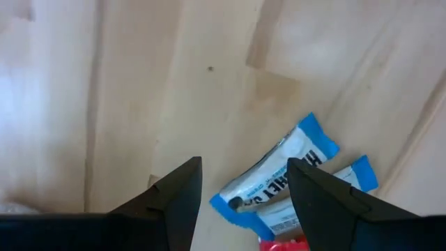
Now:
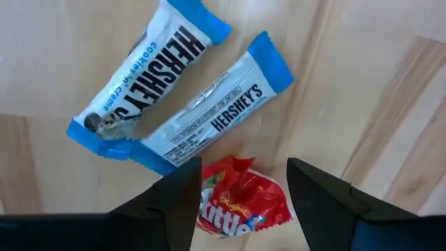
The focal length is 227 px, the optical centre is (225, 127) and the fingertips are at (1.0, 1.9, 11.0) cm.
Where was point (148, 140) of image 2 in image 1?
[264, 216]
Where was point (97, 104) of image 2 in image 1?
[241, 191]
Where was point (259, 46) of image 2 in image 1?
[359, 164]
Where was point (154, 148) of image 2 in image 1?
[266, 221]
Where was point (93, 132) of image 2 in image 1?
[233, 208]
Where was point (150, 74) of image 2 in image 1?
[283, 177]
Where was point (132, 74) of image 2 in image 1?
[273, 178]
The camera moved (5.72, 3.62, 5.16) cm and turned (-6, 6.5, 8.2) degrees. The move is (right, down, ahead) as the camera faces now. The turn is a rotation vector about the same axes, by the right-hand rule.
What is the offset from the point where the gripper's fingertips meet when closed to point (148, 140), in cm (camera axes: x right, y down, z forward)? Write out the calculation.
Same point in image 1: (264, 216)
Lens distortion: small
With the camera's turn undone = (264, 216) rotated by (6, -6.5, -8.2) degrees = (247, 184)
Shift in x = 247 - 148 = 99 px
Pixels from centre = 247 - 225 = 22 px
Depth = (focal length · move right - pixels from centre · move ahead) / shift = (227 · 5.72 - 22 · 5.16) / 99 = (1298.44 - 113.52) / 99 = 1184.92 / 99 = 12.0 cm
Right of the camera = (x - centre x) · depth / focal length = (148 - 225) · 12.0 / 227 = -4.1 cm
Down from the camera = (y - centre y) · depth / focal length = (140 - 127) · 12.0 / 227 = 0.7 cm
From the fingertips = (right, down, depth) - fingertips = (-4.1, 0.7, 12.0) - (1.0, 1.9, 11.0) = (-5.1, -1.2, 1.0) cm
If I closed now, would that point be between the fingertips? no
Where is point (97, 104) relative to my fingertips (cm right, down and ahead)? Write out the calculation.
Same point in image 1: (241, 191)
Lens distortion: small
With the camera's turn undone = (241, 191) rotated by (6, -6.5, -8.2) degrees = (222, 165)
Shift in x = 222 - 97 = 125 px
Pixels from centre = 222 - 225 = -3 px
Depth = (focal length · move right - pixels from centre · move ahead) / shift = (227 · 5.72 - (-3) · 5.16) / 125 = (1298.44 - (-15.48)) / 125 = 1313.92 / 125 = 10.5 cm
Right of the camera = (x - centre x) · depth / focal length = (97 - 225) · 10.5 / 227 = -5.9 cm
Down from the camera = (y - centre y) · depth / focal length = (104 - 127) · 10.5 / 227 = -1.1 cm
From the fingertips = (right, down, depth) - fingertips = (-5.9, -1.1, 10.5) - (1.0, 1.9, 11.0) = (-6.9, -3.0, -0.5) cm
If I closed now, would that point be between the fingertips? no
